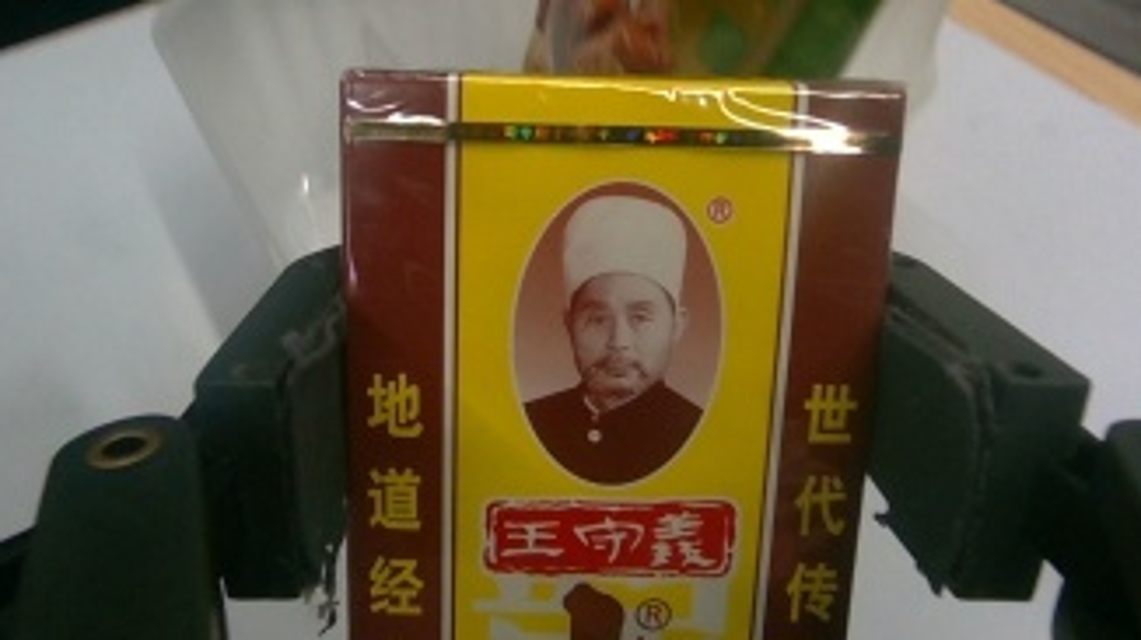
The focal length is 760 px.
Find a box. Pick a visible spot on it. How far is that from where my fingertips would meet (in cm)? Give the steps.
Where the fingertips would meet: at (590, 295), depth ~ 11.2 cm
Box: at (617, 260), depth ~ 8.1 cm
Forward = object depth - fingertip depth = 8.1 - 11.2 = -3.1 cm
Right of the fingertips ~ 0.0 cm
Down from the fingertips ~ -0.5 cm
Total distance = sqrt(forward**2 + right**2 + down**2) = sqrt((-3.1)**2 + 0.0**2 + (-0.5)**2) = 3.1 cm
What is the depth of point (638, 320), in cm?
8.2
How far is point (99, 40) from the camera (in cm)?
37.8
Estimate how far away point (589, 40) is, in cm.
22.5
